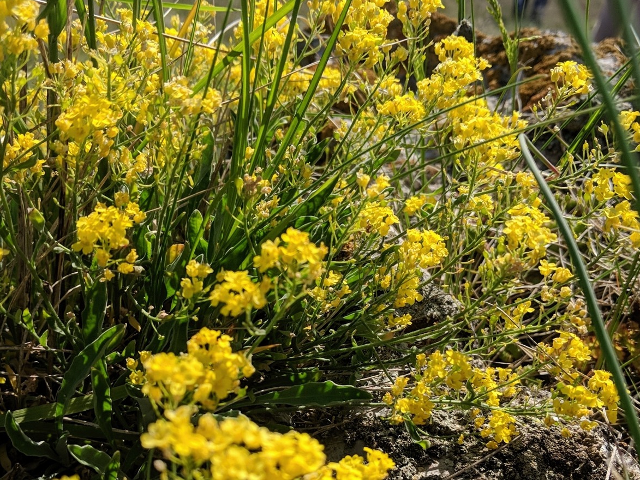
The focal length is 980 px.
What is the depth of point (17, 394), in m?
0.48
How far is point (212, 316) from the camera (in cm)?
47.8
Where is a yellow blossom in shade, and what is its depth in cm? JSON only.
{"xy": [193, 372], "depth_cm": 34.4}
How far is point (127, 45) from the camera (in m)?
0.50
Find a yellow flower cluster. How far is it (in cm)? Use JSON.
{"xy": [455, 385], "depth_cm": 47.2}
